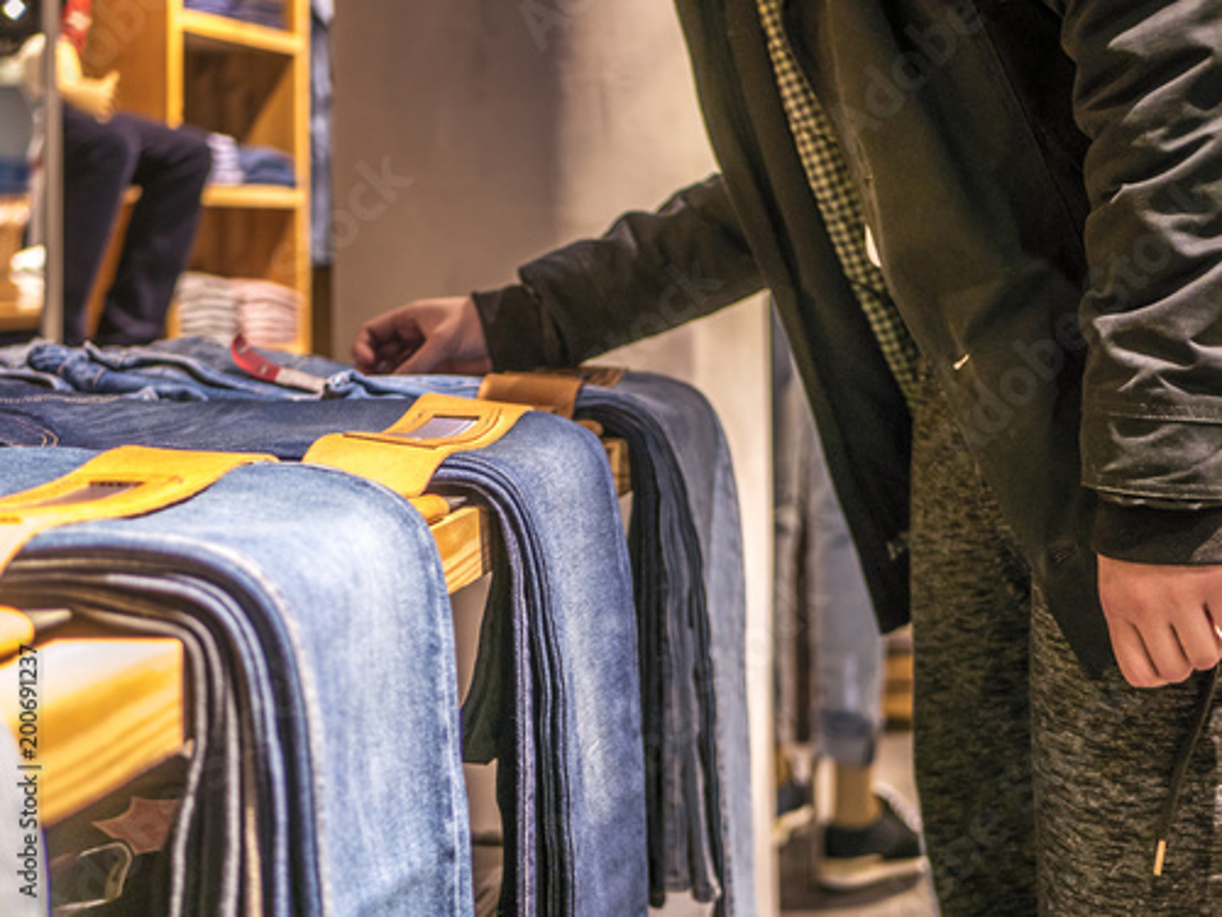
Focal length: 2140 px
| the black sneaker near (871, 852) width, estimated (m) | 0.1 |
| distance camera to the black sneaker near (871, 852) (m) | 3.7 |
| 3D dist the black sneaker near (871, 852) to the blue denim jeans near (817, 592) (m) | 0.5 |
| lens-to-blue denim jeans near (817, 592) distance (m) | 3.7 |
